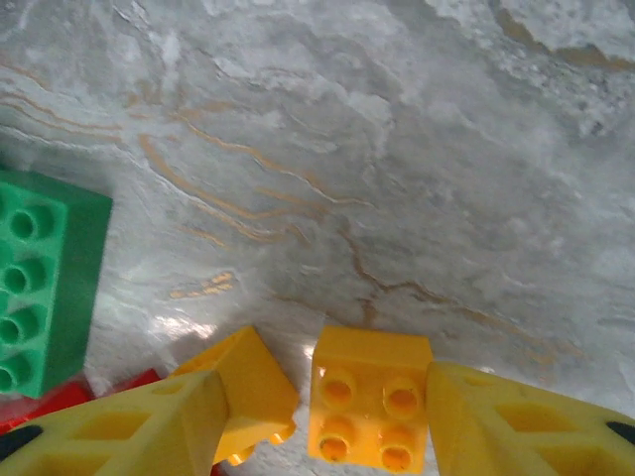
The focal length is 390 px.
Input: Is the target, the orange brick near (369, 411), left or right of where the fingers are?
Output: right
